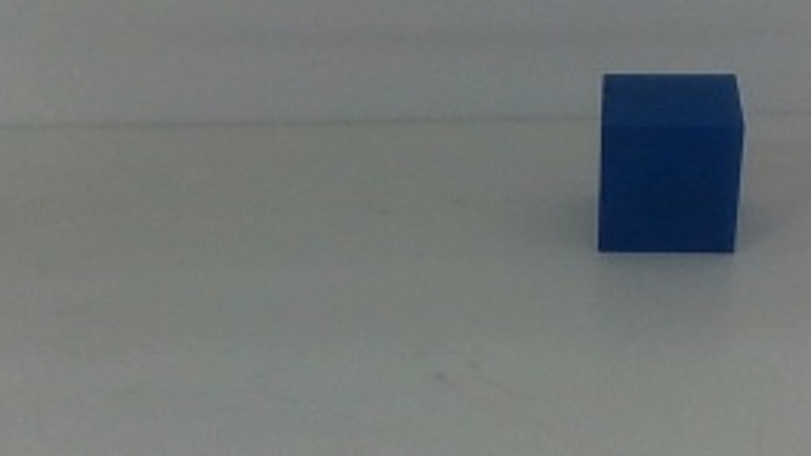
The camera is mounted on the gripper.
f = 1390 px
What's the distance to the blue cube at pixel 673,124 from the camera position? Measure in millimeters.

Around 488 millimeters.

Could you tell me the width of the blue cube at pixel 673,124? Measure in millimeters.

Around 49 millimeters.

